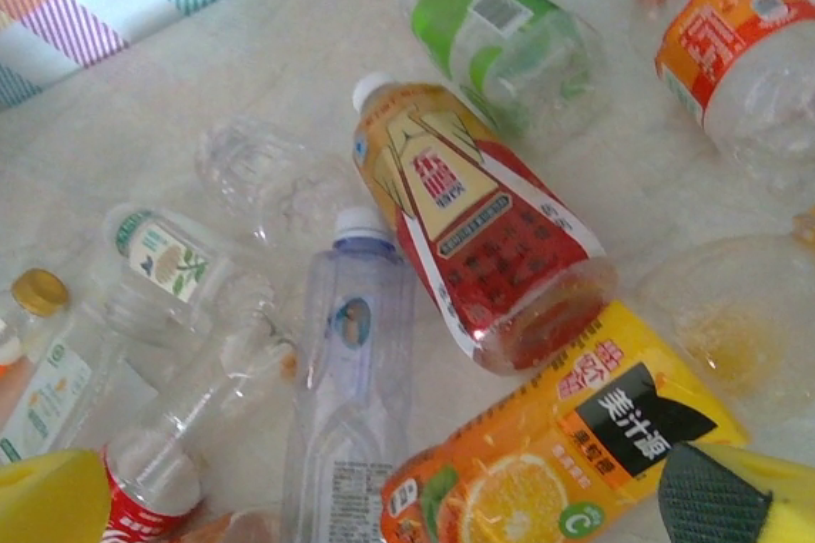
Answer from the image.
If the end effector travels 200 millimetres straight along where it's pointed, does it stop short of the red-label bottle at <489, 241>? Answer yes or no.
no
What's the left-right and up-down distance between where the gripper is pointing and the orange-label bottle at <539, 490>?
53 millimetres right / 78 millimetres down
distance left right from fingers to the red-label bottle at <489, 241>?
43 millimetres right
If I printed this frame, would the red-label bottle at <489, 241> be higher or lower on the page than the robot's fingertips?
higher
